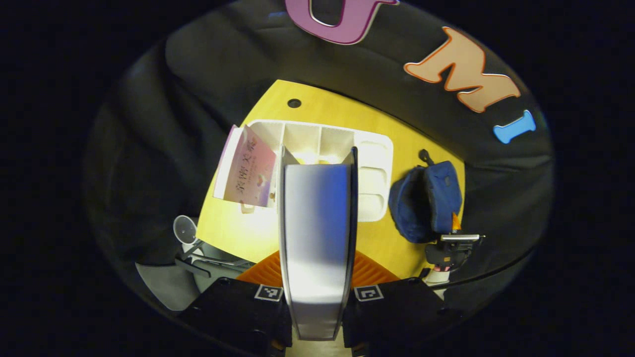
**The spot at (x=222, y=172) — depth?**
Estimated at 0.234 meters.

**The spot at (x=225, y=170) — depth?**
Estimated at 0.234 meters.

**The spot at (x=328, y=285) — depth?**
Estimated at 0.069 meters.

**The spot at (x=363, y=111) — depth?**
Estimated at 0.553 meters.

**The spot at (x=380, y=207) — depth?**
Estimated at 0.372 meters.

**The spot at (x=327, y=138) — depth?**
Estimated at 0.385 meters.

